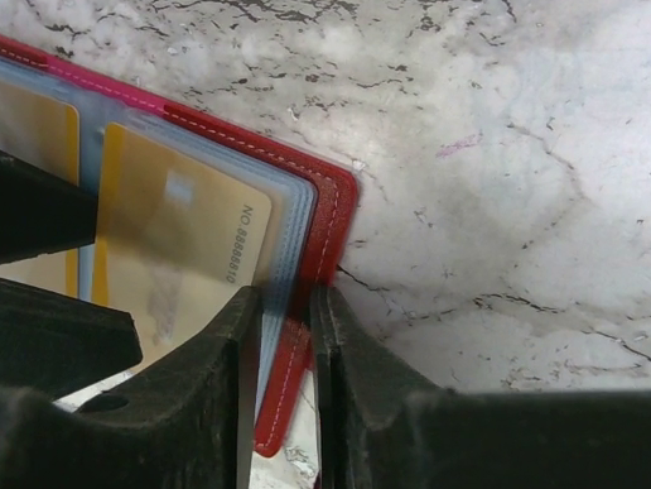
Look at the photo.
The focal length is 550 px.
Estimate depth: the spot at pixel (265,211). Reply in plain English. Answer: Approximately 145 mm.
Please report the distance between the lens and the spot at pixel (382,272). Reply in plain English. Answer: The spot at pixel (382,272) sits about 142 mm away.
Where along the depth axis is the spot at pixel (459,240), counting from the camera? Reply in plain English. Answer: 130 mm.
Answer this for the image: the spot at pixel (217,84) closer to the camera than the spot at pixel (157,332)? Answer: Yes.
